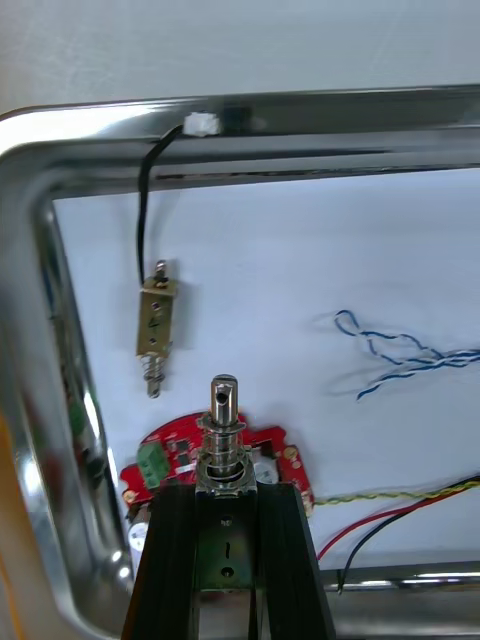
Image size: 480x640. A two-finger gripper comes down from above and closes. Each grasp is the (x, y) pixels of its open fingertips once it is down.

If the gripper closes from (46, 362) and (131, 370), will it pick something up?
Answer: No

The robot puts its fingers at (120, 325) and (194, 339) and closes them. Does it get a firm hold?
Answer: Yes

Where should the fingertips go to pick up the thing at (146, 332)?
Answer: [[115, 335], [199, 345]]

